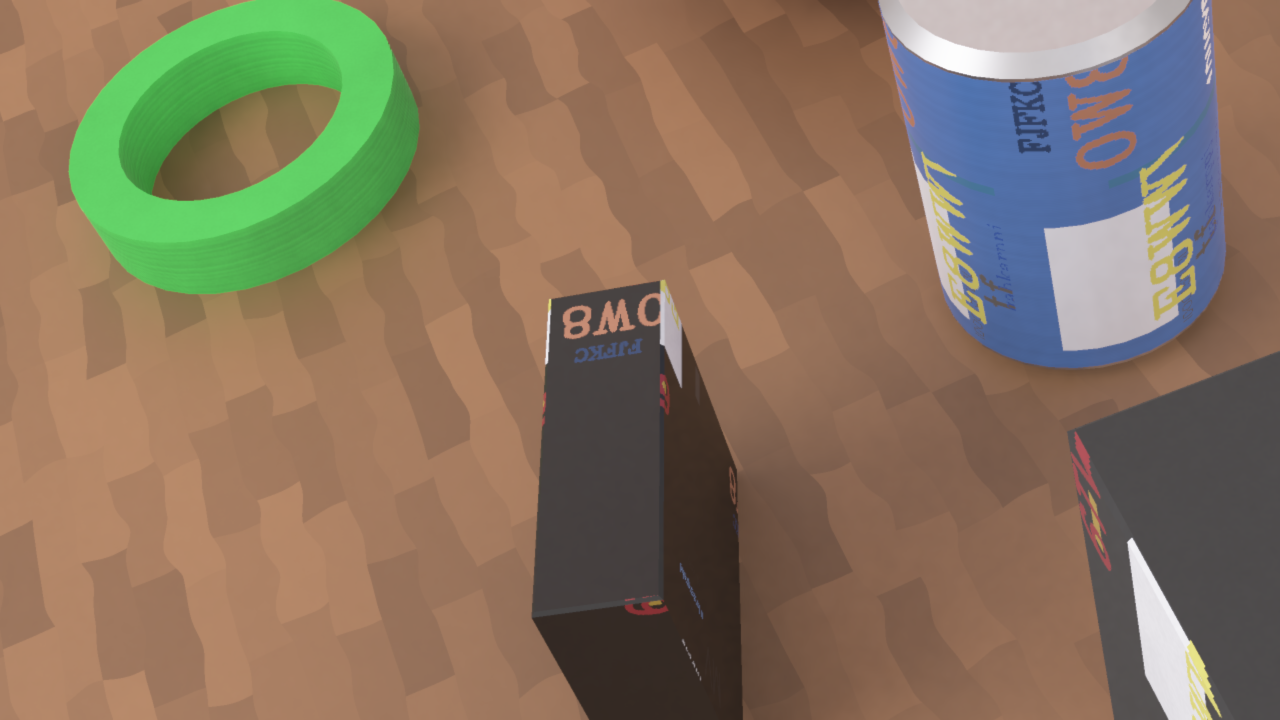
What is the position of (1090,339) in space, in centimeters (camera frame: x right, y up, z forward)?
(11.2, 0.5, 49.4)

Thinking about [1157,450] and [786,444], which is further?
[786,444]

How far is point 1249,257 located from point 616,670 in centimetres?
21.0

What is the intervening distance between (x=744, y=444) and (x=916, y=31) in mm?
129

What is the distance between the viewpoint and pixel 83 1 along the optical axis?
73.4 centimetres

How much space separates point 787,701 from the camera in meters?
0.470

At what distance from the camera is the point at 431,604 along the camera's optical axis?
516mm

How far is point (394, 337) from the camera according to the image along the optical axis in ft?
1.906

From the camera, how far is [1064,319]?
49.0cm

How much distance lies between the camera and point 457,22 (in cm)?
66.7

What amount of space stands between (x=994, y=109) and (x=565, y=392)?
0.375 ft

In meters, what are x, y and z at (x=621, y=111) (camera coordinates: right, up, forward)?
(-0.006, 0.077, 0.618)

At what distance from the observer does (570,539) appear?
41.9 centimetres

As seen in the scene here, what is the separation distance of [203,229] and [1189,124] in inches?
11.58

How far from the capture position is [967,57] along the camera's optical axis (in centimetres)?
43.5

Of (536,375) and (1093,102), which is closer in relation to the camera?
(1093,102)

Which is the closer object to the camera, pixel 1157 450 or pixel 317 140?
pixel 1157 450
